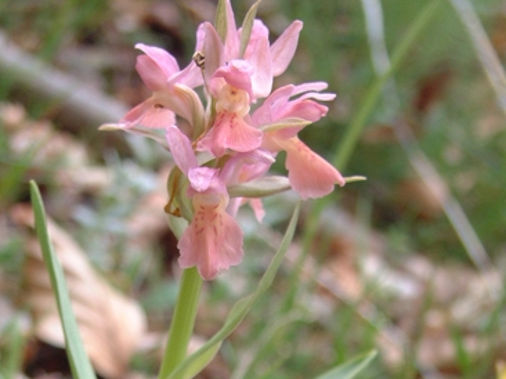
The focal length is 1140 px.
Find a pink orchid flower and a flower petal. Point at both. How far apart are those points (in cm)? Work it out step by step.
Pink orchid flower: at (230, 132), depth ≈ 20.4 cm
Flower petal: at (210, 241), depth ≈ 20.7 cm
Gap in the image plane ≈ 1.9 cm
Depth gap = 20.7 − 20.4 = 0.3 cm
Distance = √(gap in the image plane² + depth gap²) = √(1.9² + 0.3²) = 1.9 cm
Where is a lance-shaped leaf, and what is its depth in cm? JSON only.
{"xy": [83, 370], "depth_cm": 22.7}
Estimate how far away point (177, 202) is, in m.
0.215
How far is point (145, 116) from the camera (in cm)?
21.7
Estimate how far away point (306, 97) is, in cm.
21.4
